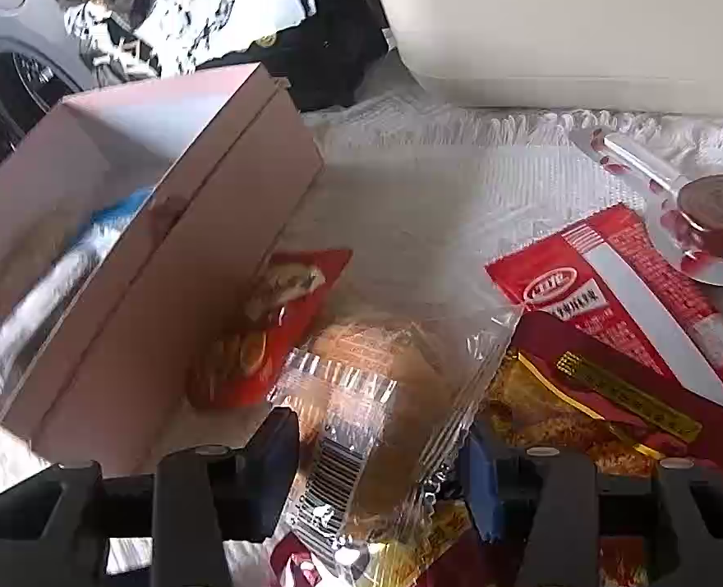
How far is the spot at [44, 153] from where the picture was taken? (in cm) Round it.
The camera is 37 cm from the spot at [44, 153].
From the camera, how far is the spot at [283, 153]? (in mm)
Around 288 mm.
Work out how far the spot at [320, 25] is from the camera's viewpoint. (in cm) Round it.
The spot at [320, 25] sits about 32 cm away.
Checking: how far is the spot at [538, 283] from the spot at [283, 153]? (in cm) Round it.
Best guess: 14 cm.
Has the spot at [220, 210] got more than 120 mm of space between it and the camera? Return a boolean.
True
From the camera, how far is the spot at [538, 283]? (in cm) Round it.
Close to 21 cm.
